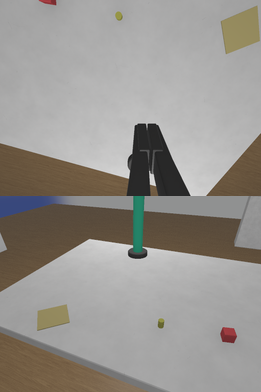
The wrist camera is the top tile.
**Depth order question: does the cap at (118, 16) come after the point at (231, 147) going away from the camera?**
Nope.

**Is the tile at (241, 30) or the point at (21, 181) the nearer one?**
The tile at (241, 30) is closer to the camera.

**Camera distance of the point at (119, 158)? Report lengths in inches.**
Approximately 19.9 in.

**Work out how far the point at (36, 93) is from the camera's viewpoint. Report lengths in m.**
I'd estimate 0.412 m.

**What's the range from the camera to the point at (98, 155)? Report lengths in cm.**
Close to 50.0 cm.

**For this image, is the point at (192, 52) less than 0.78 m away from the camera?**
Yep.

